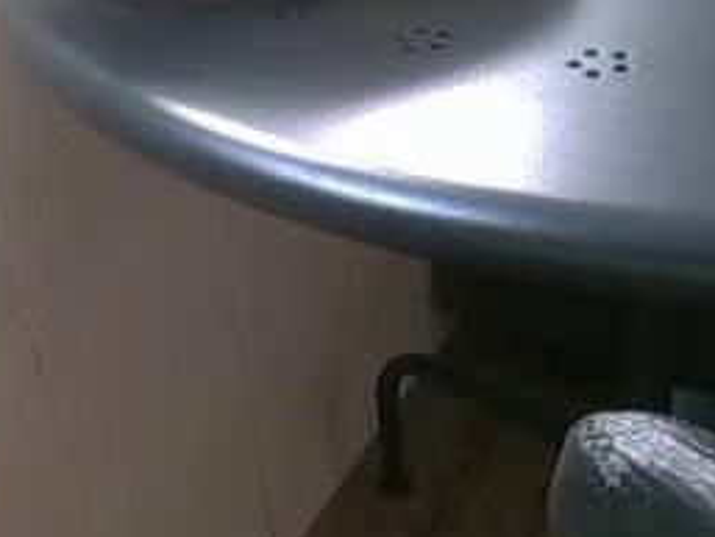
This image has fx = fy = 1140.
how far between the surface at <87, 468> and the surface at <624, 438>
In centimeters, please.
69.6
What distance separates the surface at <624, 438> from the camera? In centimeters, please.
9.8
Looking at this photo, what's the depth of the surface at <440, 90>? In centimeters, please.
30.8
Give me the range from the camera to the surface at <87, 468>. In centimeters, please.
75.2
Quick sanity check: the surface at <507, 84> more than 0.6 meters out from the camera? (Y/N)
N
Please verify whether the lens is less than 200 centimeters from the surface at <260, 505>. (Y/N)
Y
